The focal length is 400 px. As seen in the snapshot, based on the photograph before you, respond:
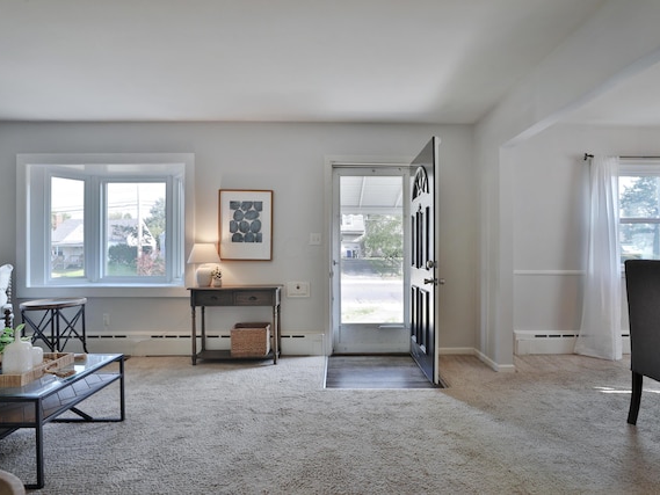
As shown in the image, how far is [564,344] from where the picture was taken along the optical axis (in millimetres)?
4139

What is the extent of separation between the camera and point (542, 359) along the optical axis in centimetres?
392

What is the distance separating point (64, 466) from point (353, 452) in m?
1.48

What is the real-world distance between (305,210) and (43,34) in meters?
2.43

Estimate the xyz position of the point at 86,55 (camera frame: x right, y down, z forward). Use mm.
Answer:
(-1612, -1274, 2647)

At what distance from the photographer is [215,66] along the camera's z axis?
282 cm

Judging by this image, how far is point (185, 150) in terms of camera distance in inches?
162

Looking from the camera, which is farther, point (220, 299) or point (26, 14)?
point (220, 299)

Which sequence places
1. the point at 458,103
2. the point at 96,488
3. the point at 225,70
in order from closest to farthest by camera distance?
the point at 96,488 < the point at 225,70 < the point at 458,103

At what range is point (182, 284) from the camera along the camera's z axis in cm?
424

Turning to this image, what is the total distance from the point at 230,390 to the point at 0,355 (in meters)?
1.47

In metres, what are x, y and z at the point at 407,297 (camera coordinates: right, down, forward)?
(0.83, 0.53, 4.21)

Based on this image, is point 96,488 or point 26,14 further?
point 26,14

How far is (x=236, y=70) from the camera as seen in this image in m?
2.88

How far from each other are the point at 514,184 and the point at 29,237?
5.05 meters

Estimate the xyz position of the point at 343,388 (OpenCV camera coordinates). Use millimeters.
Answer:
(112, 1126, 3153)

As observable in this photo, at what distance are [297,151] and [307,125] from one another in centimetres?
28

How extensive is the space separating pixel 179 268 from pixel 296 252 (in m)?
1.34

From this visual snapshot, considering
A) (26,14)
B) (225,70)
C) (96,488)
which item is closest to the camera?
(96,488)

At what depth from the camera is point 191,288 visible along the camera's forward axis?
3.75m

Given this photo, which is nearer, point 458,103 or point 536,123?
point 536,123

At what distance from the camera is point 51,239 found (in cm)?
429

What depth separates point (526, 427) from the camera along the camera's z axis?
8.01 feet
